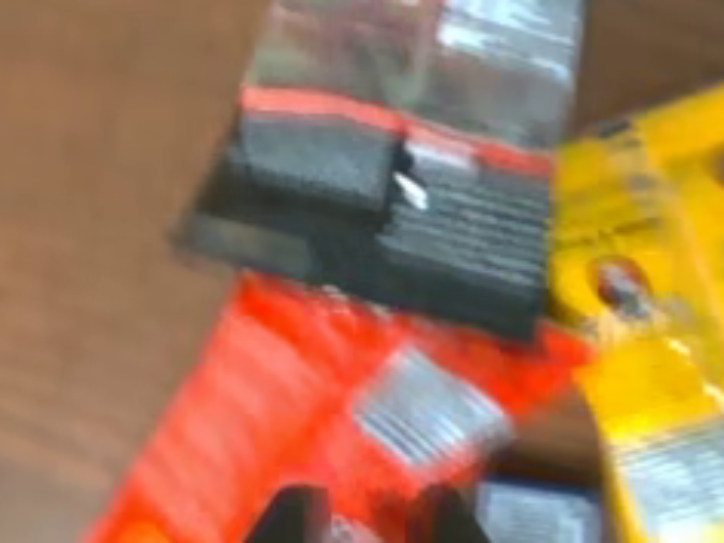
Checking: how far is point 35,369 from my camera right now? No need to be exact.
36 centimeters
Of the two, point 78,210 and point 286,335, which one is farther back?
point 78,210
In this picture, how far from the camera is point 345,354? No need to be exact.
30 centimeters
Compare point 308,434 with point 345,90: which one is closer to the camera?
point 308,434
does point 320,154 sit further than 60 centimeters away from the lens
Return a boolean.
false
